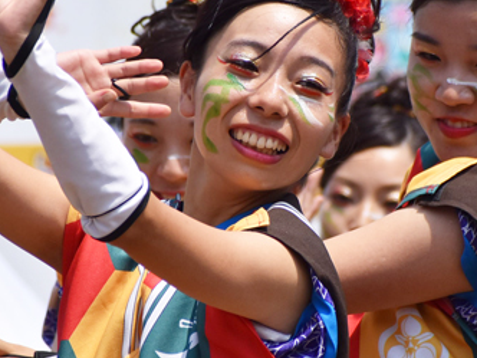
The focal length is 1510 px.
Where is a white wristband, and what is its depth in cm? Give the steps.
Location: (81, 147)
Endpoints: (29, 55), (125, 230)
Span in the image = √((125 - 29)² + (230 - 55)²) = 200 px
True span ≈ 16.7 cm
Distance = focal length · true span / span in the image = 1510 · 16.7 / 200 = 126.1 cm
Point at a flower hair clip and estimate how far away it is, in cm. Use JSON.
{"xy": [352, 12], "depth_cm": 151.5}
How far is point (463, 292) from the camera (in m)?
1.489
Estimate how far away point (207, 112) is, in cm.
145.8
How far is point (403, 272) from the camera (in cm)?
146.3
